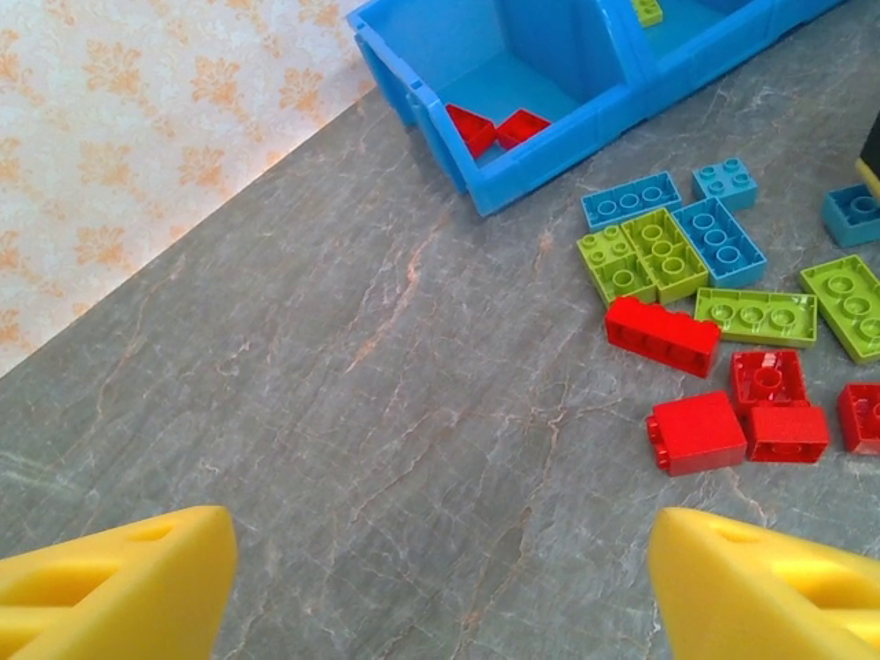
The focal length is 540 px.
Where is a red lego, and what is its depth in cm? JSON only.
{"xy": [664, 336], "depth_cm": 31.7}
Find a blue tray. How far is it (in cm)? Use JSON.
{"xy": [575, 62], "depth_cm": 45.5}
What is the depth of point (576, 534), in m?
0.306
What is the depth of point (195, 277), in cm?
56.4
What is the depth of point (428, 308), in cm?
43.1
